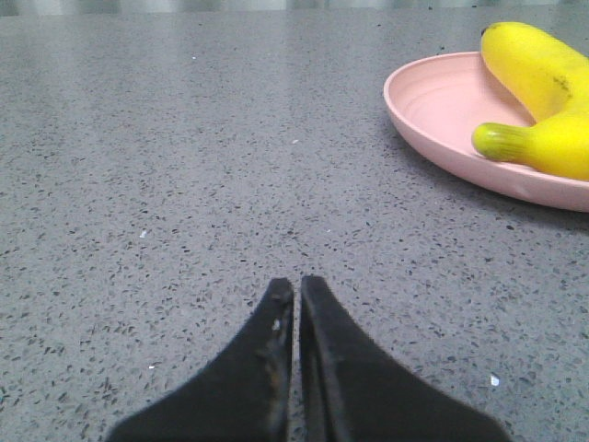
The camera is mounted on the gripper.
Between the banana at 543,100 and the surface at 146,340, the one that lies farther from the camera is the banana at 543,100.
The plate at 441,100 lies at roughly 335 millimetres from the camera.
The extra depth of the surface at 374,155 over the surface at 179,287 is 94 millimetres.
The picture puts the surface at 528,188 at a depth of 210 millimetres.
By my estimate, the surface at 389,63 is 437 millimetres from the camera.
